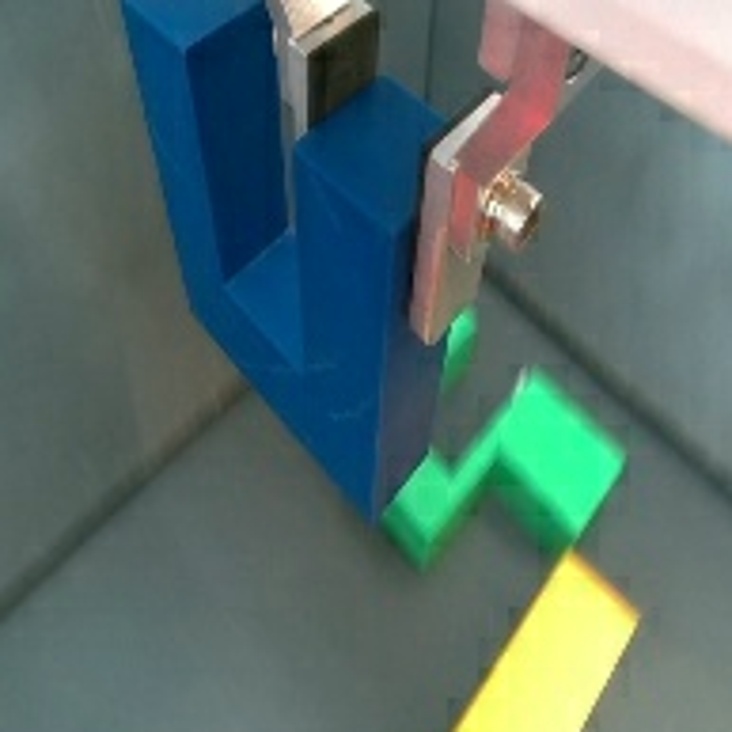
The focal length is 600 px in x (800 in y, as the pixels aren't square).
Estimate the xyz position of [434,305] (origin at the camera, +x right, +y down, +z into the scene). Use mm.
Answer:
(16, -11, 141)

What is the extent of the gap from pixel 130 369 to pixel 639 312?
0.980ft

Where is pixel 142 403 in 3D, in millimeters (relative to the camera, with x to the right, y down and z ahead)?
(-126, 16, 330)

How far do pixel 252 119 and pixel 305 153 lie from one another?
59 millimetres

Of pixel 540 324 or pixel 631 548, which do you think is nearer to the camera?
pixel 631 548

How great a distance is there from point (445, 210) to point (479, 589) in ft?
0.74

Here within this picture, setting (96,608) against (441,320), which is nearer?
(441,320)

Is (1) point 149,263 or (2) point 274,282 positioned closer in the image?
(2) point 274,282

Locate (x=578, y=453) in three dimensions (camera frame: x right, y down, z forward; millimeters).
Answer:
(112, 35, 318)

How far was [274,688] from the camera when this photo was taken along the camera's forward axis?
0.943 ft

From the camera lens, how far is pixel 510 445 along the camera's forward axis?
0.32 meters

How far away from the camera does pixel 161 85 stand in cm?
18.0

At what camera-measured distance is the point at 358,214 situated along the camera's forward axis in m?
0.13

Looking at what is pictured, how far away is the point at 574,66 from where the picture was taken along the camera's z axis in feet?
0.34

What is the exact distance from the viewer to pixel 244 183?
20.1 cm

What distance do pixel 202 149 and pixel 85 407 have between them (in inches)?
7.00

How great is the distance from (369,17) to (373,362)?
0.07 metres

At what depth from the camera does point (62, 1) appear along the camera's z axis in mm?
292

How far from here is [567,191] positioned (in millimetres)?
382

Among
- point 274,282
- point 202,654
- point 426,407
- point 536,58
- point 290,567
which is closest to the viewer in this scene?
point 536,58

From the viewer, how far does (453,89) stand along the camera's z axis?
1.373 feet

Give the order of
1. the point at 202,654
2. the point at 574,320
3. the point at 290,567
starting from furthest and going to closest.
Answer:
the point at 574,320
the point at 290,567
the point at 202,654

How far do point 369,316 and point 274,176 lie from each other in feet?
0.26
